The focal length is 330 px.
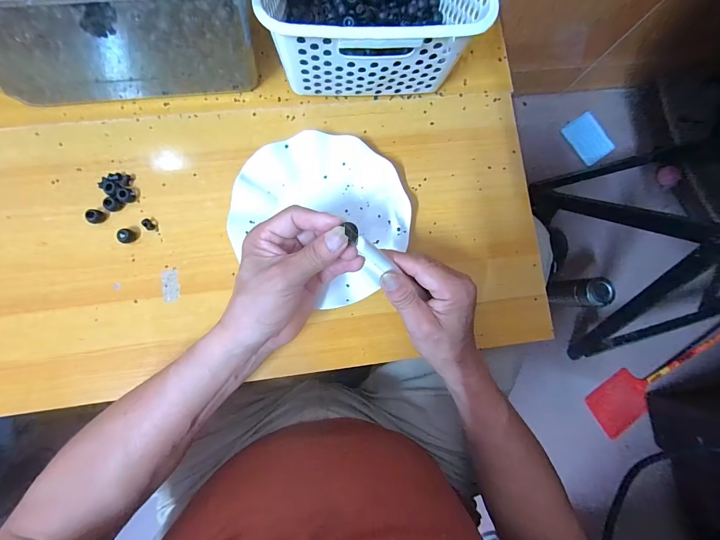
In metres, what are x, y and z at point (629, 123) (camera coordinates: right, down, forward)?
(0.758, -0.411, 0.933)

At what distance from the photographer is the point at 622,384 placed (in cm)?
89.0

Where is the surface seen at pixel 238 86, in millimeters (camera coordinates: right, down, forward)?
(-139, -208, 377)

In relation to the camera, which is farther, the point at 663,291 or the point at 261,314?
the point at 663,291

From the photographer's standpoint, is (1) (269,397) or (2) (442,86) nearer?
(2) (442,86)

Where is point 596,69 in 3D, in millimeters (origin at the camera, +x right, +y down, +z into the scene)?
(615, -522, 863)

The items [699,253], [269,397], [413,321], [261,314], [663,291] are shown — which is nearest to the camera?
[261,314]

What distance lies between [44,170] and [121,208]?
3.48 inches

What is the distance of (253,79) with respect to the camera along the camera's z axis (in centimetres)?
36.7

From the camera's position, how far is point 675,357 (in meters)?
0.893

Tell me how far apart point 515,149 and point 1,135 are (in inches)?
22.05

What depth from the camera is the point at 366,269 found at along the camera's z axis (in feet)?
1.158

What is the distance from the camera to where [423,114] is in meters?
0.392

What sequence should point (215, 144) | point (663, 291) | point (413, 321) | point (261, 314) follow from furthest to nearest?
point (663, 291) > point (215, 144) > point (413, 321) > point (261, 314)

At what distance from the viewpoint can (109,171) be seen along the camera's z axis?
357 millimetres

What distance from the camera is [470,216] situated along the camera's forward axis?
383 mm

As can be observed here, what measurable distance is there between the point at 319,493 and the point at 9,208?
42.2 centimetres

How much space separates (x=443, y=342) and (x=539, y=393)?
0.779m

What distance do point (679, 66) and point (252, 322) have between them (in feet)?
3.920

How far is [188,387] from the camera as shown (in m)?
0.266

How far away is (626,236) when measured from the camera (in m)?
0.872

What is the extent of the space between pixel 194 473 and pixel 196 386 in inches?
7.50
